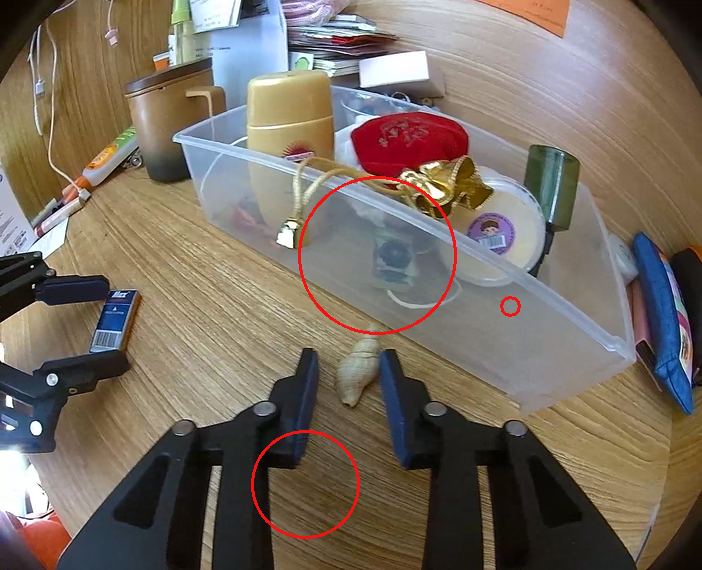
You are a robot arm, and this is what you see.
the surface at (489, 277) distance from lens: 8.0 centimeters
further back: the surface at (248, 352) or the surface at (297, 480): the surface at (248, 352)
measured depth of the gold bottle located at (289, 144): 11.5 centimeters
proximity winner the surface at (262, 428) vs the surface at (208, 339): the surface at (262, 428)
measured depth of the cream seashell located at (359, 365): 11.9 centimeters
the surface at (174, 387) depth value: 11.0 centimeters
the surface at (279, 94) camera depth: 9.3 centimeters
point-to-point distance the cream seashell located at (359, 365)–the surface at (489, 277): 6.8 centimeters
